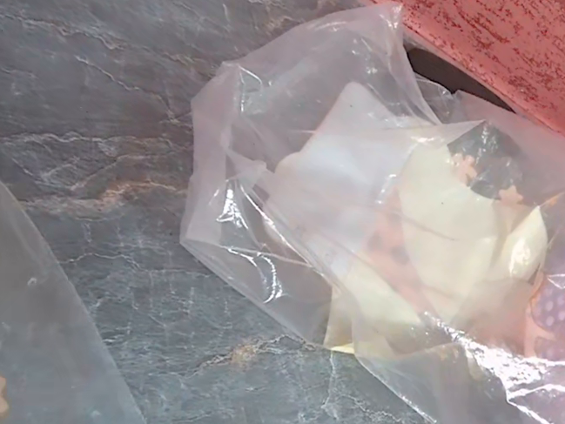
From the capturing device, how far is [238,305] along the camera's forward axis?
0.399 metres

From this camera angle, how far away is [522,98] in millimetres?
696

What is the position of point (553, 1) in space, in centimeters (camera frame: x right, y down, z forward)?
(27.9, -21.1, 57.7)

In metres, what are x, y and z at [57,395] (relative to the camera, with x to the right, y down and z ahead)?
(-0.100, 0.086, 0.337)

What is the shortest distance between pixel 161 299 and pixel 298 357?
8.9 centimetres

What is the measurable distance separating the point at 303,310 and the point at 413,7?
1.187 feet

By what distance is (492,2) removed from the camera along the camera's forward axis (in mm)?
596

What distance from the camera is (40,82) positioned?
1.333 ft

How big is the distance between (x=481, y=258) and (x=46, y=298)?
0.806 feet

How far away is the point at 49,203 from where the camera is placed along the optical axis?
37.7 centimetres

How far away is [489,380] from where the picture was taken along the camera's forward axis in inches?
13.45

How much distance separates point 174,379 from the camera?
0.364 m

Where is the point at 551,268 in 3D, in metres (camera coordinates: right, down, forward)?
(0.186, 0.036, 0.378)

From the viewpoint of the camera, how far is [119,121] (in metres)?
0.417

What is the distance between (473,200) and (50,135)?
0.824ft

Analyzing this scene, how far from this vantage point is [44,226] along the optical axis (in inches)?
14.58
